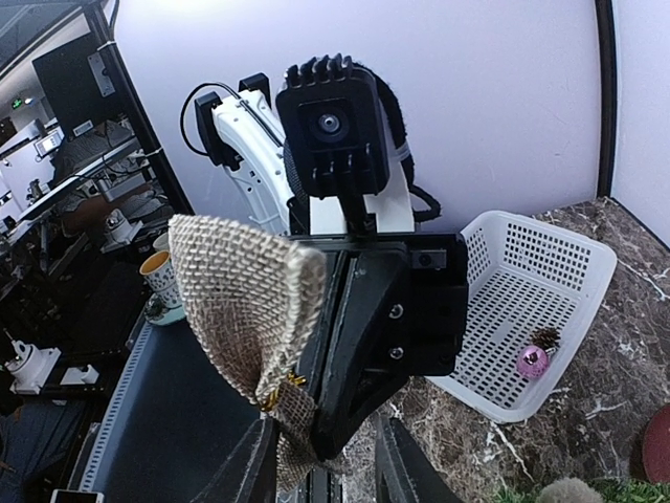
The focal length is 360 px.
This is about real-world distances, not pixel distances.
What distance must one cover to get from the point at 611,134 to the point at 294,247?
0.926m

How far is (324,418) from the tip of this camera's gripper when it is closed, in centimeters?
0.6

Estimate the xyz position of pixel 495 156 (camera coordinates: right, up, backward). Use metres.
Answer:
(0.374, 0.208, -0.708)

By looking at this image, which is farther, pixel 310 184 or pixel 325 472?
pixel 325 472

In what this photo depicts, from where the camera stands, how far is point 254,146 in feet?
1.166

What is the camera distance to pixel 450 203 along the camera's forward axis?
775 mm

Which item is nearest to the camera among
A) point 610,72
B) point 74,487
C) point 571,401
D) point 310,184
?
point 310,184

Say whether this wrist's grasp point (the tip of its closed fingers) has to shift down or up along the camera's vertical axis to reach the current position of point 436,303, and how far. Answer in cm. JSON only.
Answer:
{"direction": "up", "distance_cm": 2.8}

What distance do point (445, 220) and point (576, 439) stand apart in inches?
21.92

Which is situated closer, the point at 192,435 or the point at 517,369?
the point at 517,369

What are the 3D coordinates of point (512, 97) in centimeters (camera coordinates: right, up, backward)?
(39.1, 32.0, -63.2)

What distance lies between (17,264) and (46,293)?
43.7 cm

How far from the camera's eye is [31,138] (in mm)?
2896

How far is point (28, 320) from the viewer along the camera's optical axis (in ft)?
7.284

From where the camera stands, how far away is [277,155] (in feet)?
1.140

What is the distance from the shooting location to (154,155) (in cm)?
67.9

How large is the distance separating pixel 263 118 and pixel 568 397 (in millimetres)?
536

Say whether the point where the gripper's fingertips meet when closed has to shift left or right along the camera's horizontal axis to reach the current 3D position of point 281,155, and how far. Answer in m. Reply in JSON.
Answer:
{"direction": "left", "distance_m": 0.044}

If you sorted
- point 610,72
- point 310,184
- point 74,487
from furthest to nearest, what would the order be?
1. point 610,72
2. point 74,487
3. point 310,184

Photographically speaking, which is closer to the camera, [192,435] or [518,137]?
[192,435]

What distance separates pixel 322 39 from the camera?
576mm

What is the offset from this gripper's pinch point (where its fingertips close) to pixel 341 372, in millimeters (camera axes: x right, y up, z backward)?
(5, 14, -15)

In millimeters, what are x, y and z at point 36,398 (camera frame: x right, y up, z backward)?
(-767, -389, -682)

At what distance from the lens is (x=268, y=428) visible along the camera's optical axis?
8.5 centimetres

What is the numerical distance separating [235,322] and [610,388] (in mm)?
544

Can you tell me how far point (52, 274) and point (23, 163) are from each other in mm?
1344

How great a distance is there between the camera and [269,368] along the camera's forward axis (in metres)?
0.080
